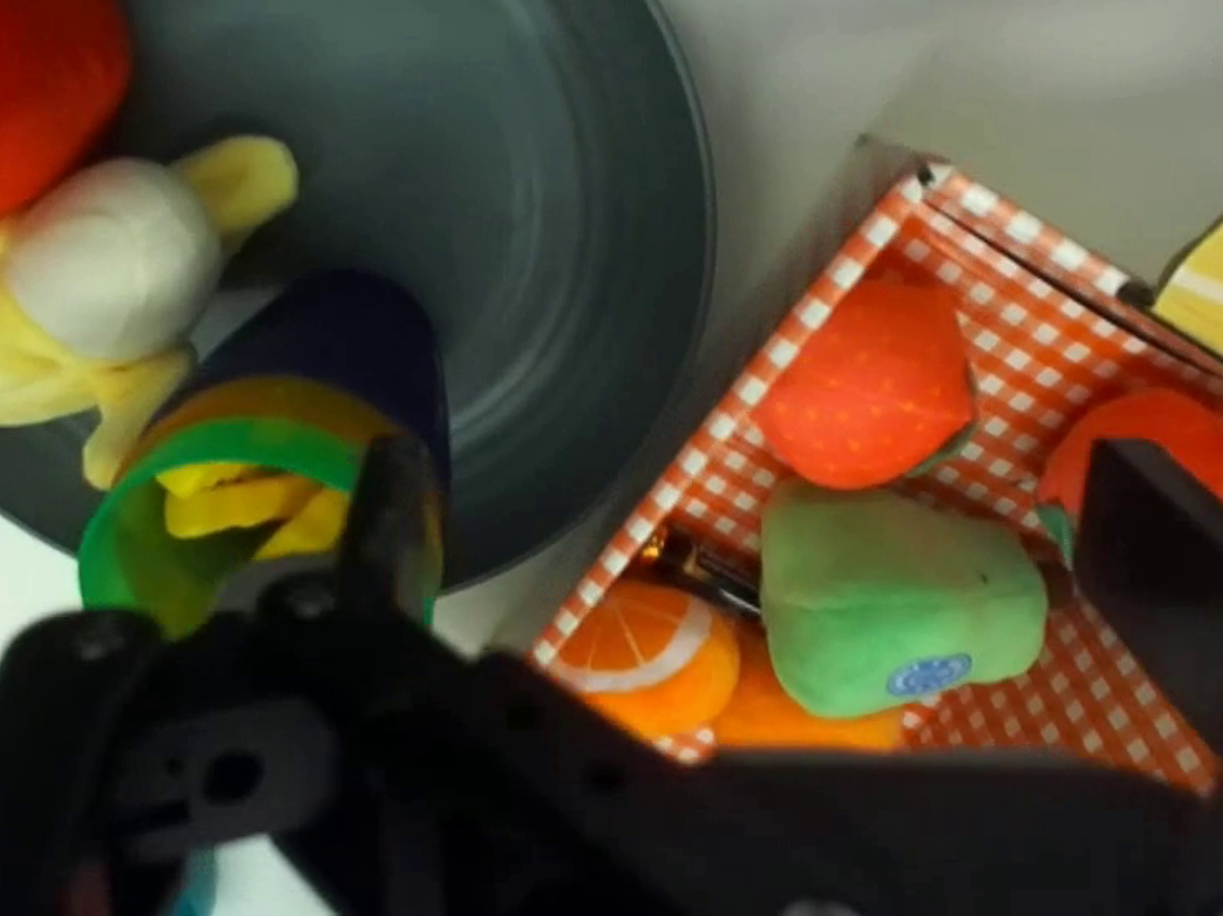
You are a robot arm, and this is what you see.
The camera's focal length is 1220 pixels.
Can you tell me whether the all-orange plushy at pixel (780, 711) or the strawberry at pixel (875, 387) is closer to the camera? Tell me briefly.
Answer: The strawberry.
What is the true length of the green pepper toy at pixel (895, 591), not its size in pixels? Round it. Answer in a sentence.
Answer: I make the green pepper toy at pixel (895, 591) about 0.08 m.
How far should the jaws open to grab the green pepper toy at pixel (895, 591)? Round it. Tell me briefly.
Answer: Close to 0.06 m.
What's the z-distance of the green cup at pixel (116, 551) from the camera? Round it. Tell me briefly.
Answer: Around 0.28 m.
